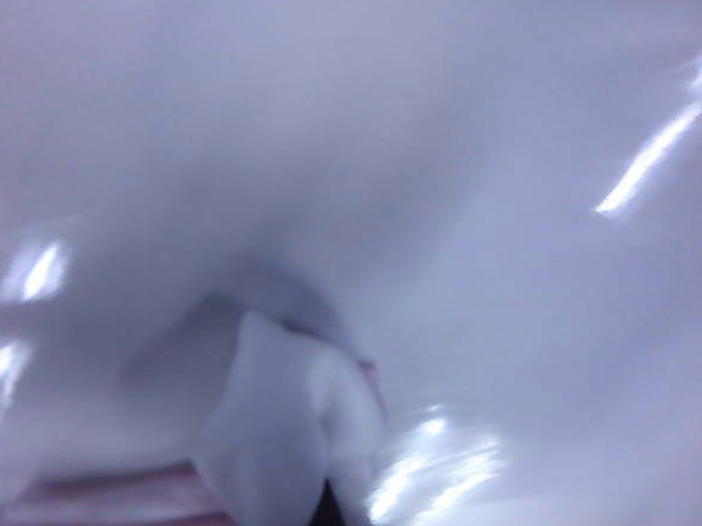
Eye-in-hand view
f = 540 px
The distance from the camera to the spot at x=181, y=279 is 9.4 cm.
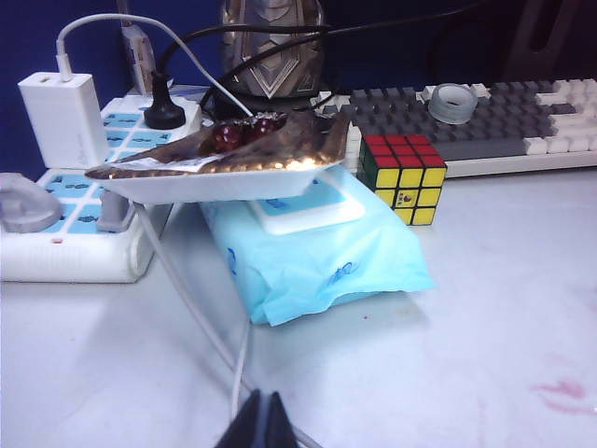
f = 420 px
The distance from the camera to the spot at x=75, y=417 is 21.5 cm.
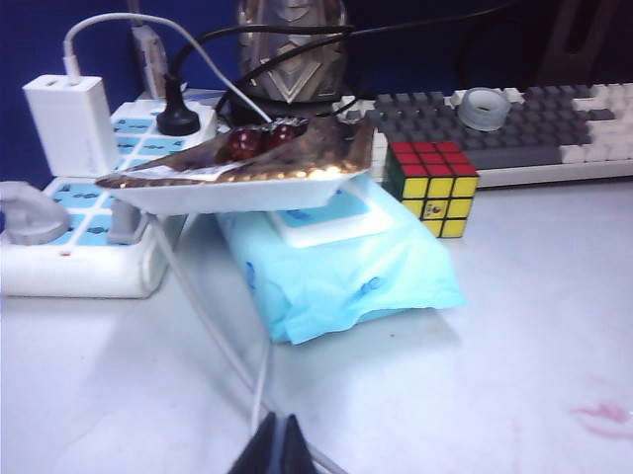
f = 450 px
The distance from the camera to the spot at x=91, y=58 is 45.9 cm.
